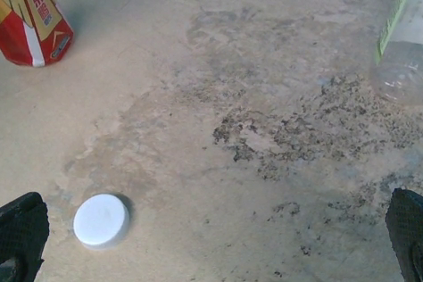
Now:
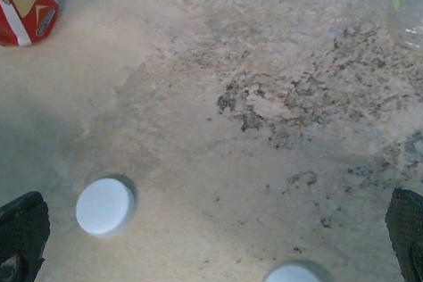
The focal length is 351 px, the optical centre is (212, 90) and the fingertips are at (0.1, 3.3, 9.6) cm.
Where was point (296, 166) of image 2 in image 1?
[282, 196]
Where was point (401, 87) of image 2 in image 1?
[379, 133]
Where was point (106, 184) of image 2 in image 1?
[104, 199]
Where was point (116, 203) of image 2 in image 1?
[112, 218]
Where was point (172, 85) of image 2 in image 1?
[173, 114]
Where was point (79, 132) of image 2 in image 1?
[82, 150]
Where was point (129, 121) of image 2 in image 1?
[130, 144]
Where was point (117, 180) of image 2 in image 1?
[115, 197]
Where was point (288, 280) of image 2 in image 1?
out of view
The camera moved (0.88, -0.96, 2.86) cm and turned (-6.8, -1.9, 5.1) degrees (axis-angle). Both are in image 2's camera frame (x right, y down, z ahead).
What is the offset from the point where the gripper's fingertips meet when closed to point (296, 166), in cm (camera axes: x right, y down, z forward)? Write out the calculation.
Same point in image 1: (282, 196)
Lens distortion: small
Without the rotation = (282, 196) rotated by (6.8, 1.9, -5.1) degrees = (299, 146)
Disparity in y = 146 − 166 = -20 px
Pixels from centre = 146 − 90 = 56 px
Depth = (focal length × move down − pixels from centre × move ahead) / disparity = (351 × (-0.96) − 56 × 2.86) / (-20) = (-336.96 − 160.16) / (-20) = -497.12 / (-20) = 24.9 cm
Right of the camera = (x − centre x) × depth / focal length = (296 − 212) × 24.9 / 351 = 6.0 cm
Down from the camera = (y − centre y) × depth / focal length = (166 − 90) × 24.9 / 351 = 5.4 cm
Offset = (right, down, depth) − fingertips = (6.0, 5.4, 24.9) − (0.1, 3.3, 9.6) = (5.9, 2.1, 15.3) cm
Between the fingers? no
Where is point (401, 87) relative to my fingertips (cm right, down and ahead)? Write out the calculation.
Same point in image 1: (379, 133)
Lens distortion: small
Without the rotation = (379, 133) rotated by (6.8, 1.9, -5.1) degrees = (394, 76)
Disparity in y = 76 − 87 = -11 px
Pixels from centre = 76 − 90 = -14 px
Depth = (focal length × move down − pixels from centre × move ahead) / disparity = (351 × (-0.96) − (-14) × 2.86) / (-11) = (-336.96 − (-40.04)) / (-11) = -296.92 / (-11) = 27.0 cm
Right of the camera ≈ 14.7 cm
Down from the camera ≈ -0.2 cm
Offset = (right, down, depth) − fingertips = (14.7, -0.2, 27.0) − (0.1, 3.3, 9.6) = (14.6, -3.5, 17.4) cm
Between the fingers? no
